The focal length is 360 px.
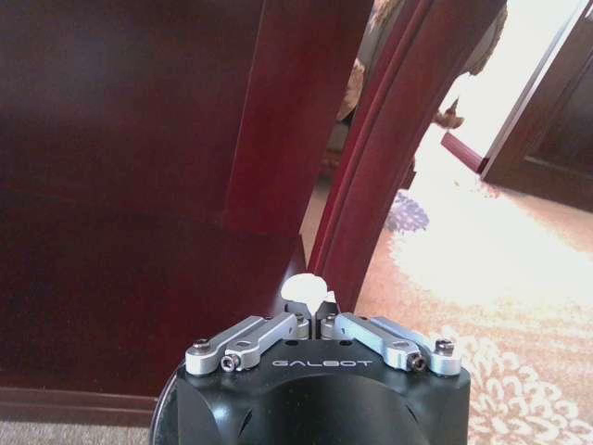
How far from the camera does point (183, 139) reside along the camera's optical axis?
70.9 cm

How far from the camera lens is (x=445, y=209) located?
4.600ft

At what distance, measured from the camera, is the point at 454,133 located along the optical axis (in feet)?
7.01

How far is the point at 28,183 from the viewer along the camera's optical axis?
70.9 cm

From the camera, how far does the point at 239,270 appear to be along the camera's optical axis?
0.72 m

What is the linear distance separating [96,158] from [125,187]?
7.6 cm

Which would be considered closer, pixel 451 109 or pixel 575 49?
pixel 451 109

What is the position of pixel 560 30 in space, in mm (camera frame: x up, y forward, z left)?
(827, 1526, -1137)

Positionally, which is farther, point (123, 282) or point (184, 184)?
point (184, 184)

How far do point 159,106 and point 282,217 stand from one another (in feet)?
1.11

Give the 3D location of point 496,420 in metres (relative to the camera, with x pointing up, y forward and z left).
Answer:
(-0.355, 0.650, -0.370)

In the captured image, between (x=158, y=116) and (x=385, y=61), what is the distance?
48.9 cm

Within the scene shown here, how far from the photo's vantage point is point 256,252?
776 millimetres

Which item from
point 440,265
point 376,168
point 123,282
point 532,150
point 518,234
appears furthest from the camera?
point 532,150

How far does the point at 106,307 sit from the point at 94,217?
23.9cm

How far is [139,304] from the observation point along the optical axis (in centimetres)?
58.4

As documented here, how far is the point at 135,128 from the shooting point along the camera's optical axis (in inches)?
27.07

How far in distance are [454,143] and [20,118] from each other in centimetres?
205.0

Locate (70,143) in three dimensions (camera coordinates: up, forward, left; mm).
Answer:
(156, 686, 423)

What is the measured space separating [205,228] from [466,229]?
96.1cm

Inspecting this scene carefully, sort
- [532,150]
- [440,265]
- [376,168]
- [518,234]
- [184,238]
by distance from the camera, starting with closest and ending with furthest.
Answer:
[376,168] → [184,238] → [440,265] → [518,234] → [532,150]

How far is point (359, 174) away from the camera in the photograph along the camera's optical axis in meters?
0.39

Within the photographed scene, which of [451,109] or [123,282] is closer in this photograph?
[123,282]
